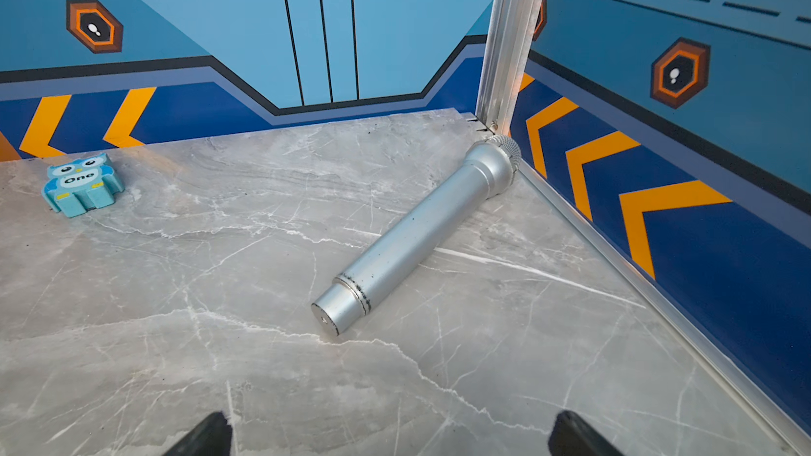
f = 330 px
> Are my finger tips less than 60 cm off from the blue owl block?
yes
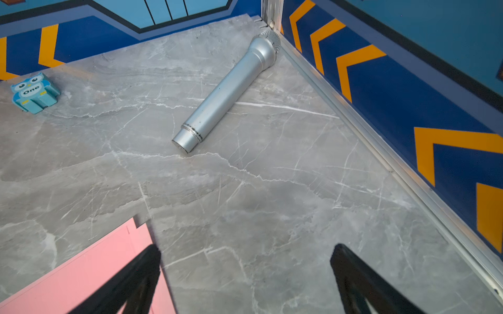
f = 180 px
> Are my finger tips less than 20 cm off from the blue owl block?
no
